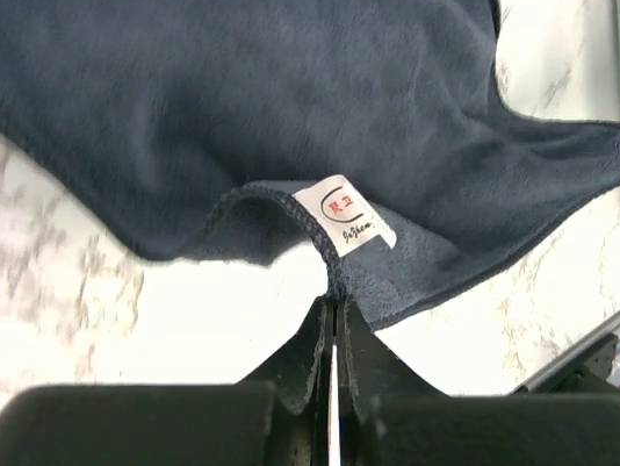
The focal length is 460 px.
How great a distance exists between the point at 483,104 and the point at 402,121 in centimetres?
6.9

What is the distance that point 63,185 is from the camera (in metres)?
0.185

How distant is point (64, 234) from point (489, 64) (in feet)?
0.726

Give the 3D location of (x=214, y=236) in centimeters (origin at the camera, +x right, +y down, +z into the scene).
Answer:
(-4.3, 0.2, 20.9)

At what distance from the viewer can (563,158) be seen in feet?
0.798

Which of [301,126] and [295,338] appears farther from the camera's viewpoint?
[301,126]

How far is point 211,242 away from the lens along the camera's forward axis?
0.702ft

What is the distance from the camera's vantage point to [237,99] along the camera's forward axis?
0.589 ft

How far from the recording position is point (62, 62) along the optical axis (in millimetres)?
163

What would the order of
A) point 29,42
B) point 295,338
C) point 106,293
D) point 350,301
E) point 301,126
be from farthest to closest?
point 106,293 > point 301,126 > point 29,42 > point 350,301 > point 295,338

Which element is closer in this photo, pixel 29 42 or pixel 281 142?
pixel 29 42

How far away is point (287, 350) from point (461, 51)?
0.597 ft

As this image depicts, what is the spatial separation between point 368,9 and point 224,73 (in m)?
0.065

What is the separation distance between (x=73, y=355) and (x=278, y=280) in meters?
0.106

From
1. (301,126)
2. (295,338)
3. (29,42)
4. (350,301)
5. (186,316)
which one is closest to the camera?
(295,338)

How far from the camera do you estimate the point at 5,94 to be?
0.158 m

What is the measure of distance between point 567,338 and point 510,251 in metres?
0.331

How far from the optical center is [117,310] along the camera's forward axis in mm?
217

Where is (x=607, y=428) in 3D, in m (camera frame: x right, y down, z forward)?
(0.021, 0.014, 0.030)

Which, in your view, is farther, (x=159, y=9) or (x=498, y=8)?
(x=498, y=8)

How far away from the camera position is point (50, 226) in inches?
7.59

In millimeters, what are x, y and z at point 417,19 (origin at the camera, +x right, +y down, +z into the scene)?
(47, -93, 196)

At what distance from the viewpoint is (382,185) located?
0.226 metres
